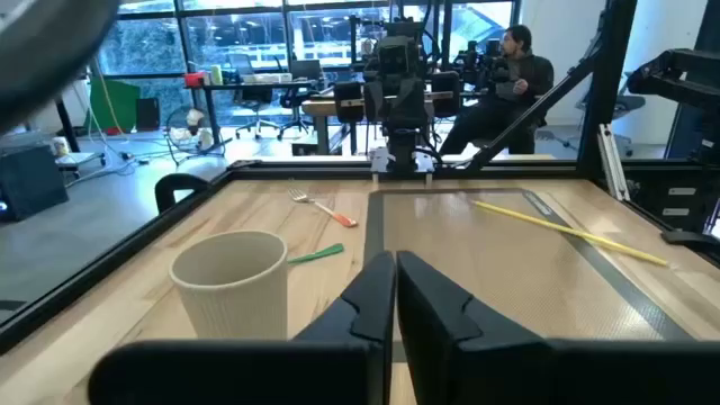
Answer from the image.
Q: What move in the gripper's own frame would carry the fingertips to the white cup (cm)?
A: 10.5 left, 9.1 down, 10.7 forward
